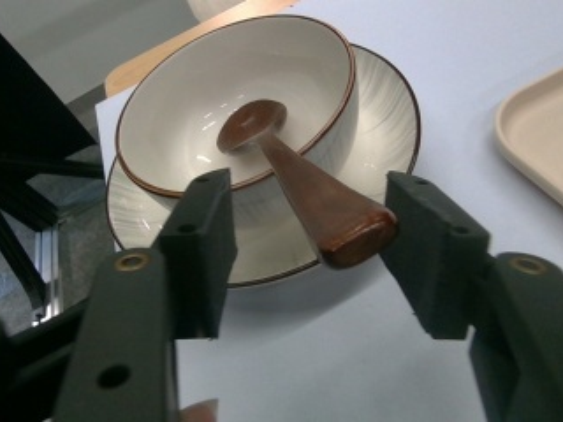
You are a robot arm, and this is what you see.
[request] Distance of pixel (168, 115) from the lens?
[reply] 20.2 centimetres
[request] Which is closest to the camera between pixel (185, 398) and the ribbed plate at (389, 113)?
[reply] pixel (185, 398)
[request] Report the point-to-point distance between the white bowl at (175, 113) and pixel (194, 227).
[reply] 14.1 centimetres
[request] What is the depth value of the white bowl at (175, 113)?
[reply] 20.5 centimetres
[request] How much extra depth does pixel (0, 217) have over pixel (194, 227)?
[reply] 99.5 centimetres
